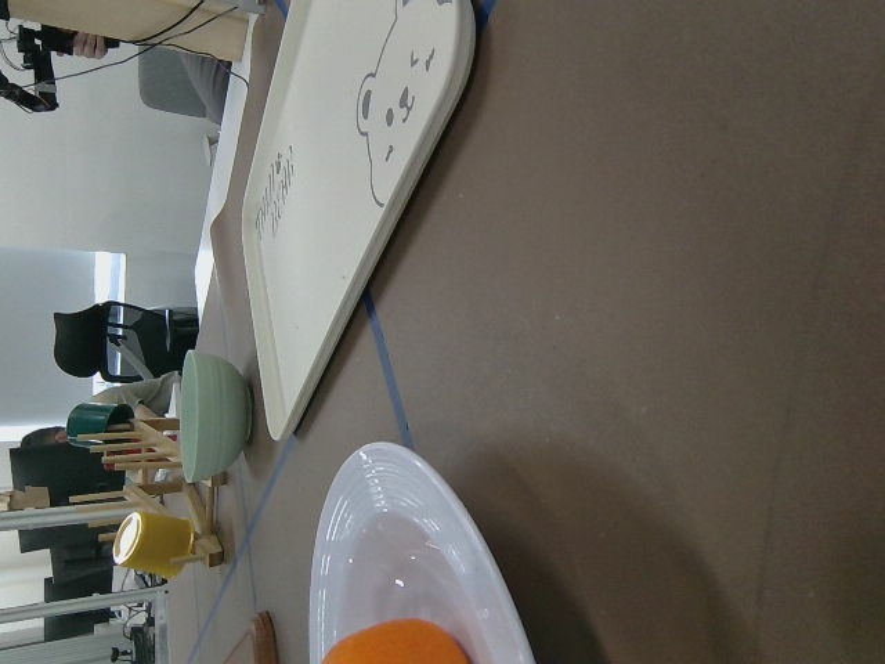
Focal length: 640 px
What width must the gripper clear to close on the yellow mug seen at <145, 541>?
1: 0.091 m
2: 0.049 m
1: 0.091 m
